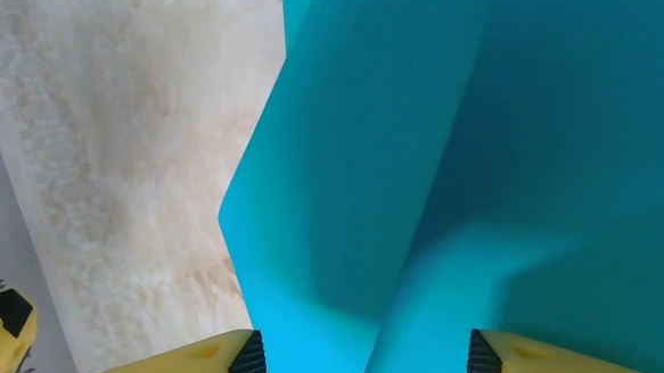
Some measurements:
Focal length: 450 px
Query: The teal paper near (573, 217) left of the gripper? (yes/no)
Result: no
